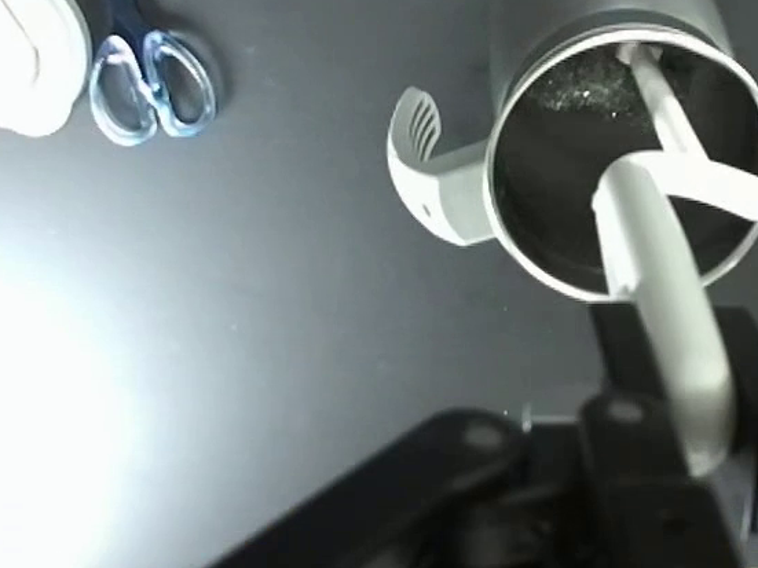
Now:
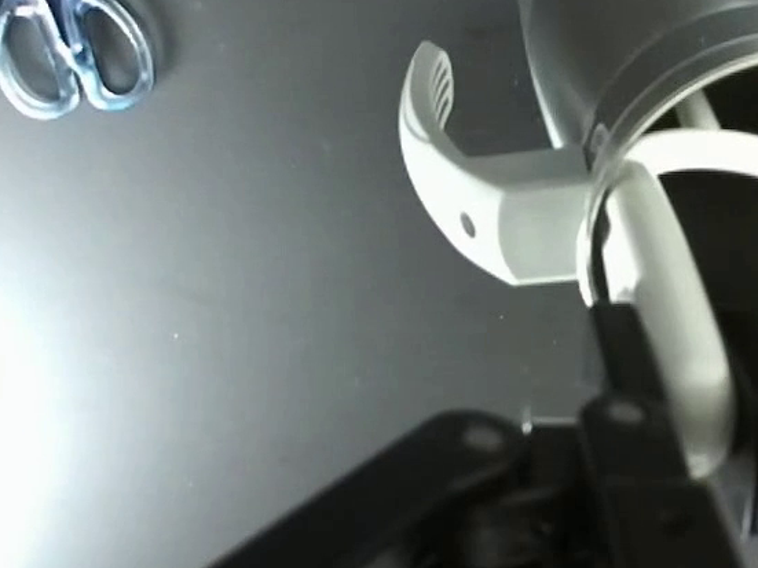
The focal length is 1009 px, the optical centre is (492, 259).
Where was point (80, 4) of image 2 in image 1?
[158, 52]
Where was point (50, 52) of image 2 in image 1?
[134, 91]
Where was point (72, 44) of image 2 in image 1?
[151, 84]
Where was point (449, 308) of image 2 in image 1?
[462, 301]
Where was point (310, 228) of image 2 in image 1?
[344, 233]
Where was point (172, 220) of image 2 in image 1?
[231, 228]
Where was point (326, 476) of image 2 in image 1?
[362, 450]
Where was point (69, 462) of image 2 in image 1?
[146, 438]
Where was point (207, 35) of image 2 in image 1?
[258, 74]
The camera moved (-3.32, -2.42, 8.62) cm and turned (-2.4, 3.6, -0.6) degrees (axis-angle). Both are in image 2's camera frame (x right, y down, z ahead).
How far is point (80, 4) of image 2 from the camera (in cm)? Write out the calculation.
In image 1: (158, 52)
Lens distortion: small
Corrected for the turn = (158, 52) rotated by (2.4, -3.6, 0.6) degrees = (85, -2)
Parallax in y = -2 − 4 = -6 px, too small to triangulate
Depth by eye ≈ 41.1 cm
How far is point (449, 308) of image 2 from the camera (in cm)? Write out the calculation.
In image 1: (462, 301)
Lens distortion: small
Corrected for the turn = (462, 301) rotated by (2.4, -3.6, 0.6) degrees = (398, 258)
Parallax in x = 398 − 449 = -51 px
Pixels from centre = 398 − 492 = -94 px
Depth = (focal length × move right − pixels from centre × move ahead) / parallax = (1009 × (-3.32) − (-94) × 8.62) / (-51) = (-3349.88 − (-810.28)) / (-51) = -2539.6 / (-51) = 49.8 cm
